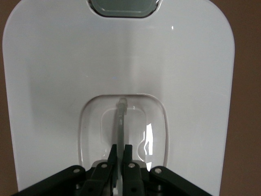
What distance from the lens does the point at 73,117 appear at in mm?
170

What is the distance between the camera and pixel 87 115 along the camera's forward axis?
0.17 meters

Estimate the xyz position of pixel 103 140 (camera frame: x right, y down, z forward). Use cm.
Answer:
(-3.2, 4.5, 17.7)

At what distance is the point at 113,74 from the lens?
0.531 feet

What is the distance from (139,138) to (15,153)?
0.14m

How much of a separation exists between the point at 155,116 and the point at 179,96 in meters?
0.03

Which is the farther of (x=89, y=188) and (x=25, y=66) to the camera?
(x=25, y=66)

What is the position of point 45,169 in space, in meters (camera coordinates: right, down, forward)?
(-0.098, 0.079, 0.178)

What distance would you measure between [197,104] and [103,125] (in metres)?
0.11

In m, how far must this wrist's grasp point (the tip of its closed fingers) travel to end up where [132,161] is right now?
0.04

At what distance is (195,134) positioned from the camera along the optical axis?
0.18 meters

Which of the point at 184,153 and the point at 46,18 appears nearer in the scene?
the point at 46,18

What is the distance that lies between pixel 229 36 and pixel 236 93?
62mm

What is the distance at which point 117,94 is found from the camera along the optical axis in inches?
6.64

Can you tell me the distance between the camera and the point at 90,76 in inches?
6.34

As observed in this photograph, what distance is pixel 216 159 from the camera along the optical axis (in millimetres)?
186

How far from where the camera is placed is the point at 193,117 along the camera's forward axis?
0.576ft

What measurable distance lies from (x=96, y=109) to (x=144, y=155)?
7.6 cm

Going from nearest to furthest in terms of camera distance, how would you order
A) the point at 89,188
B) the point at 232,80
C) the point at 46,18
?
1. the point at 89,188
2. the point at 46,18
3. the point at 232,80

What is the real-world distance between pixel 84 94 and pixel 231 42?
0.16 m

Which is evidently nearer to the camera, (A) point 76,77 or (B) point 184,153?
(A) point 76,77

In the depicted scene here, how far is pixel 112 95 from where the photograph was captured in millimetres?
169

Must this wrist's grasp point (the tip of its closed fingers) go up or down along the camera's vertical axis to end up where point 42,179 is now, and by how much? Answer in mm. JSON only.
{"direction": "down", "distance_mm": 29}

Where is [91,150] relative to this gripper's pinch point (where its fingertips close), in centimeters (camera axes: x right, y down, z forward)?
(-3.5, -0.5, 1.5)

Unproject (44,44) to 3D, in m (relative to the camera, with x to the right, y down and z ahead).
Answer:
(-0.084, -0.053, 0.151)

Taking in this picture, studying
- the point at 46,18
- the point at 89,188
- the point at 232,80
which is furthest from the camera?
the point at 232,80

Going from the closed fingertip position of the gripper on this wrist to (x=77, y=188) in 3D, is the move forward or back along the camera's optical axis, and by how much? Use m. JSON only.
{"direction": "back", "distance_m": 0.057}
